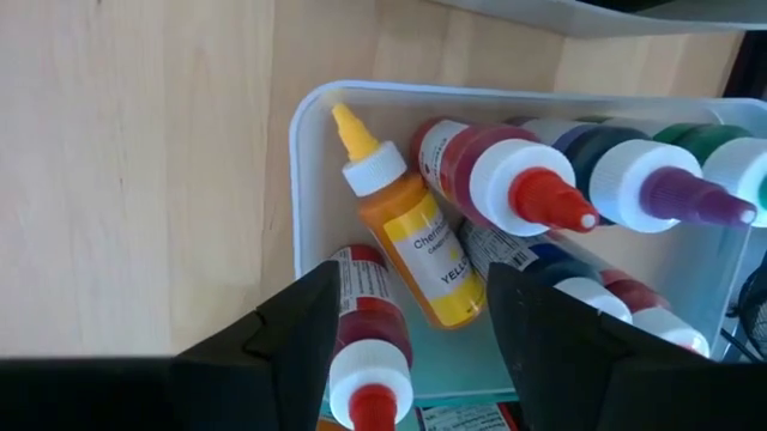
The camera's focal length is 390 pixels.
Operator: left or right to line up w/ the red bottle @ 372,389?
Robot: left
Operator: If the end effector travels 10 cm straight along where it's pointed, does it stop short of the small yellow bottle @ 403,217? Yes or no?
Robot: no
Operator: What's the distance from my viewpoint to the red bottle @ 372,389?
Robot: 12 cm
